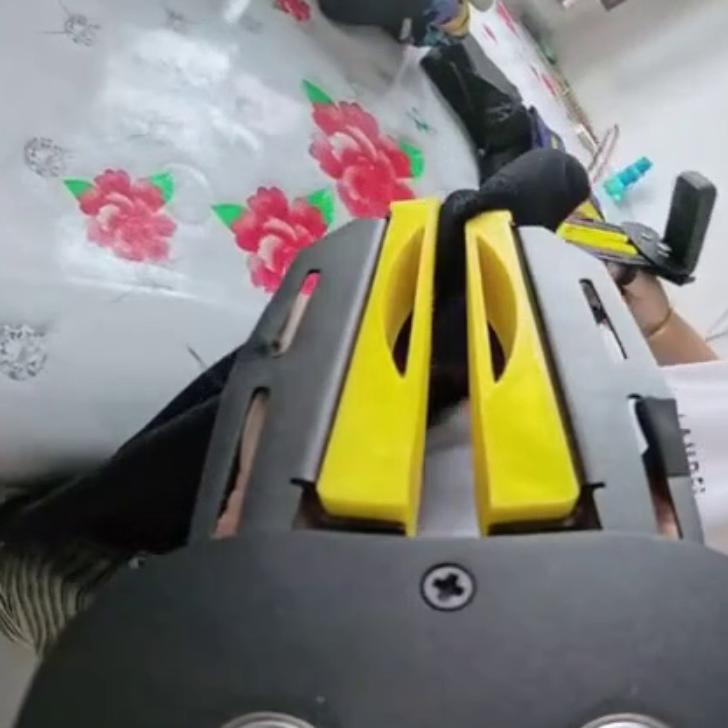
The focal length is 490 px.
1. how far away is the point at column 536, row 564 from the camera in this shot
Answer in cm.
Approximately 5.6 cm.
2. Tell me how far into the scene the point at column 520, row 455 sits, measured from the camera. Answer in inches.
Approximately 2.8 in.
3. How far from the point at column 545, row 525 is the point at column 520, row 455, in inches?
Approximately 0.4 in.
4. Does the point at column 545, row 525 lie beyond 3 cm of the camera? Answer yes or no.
Yes.
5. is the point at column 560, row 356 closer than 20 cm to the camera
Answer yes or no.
Yes.
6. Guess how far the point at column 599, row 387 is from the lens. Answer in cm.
Approximately 7.5 cm.
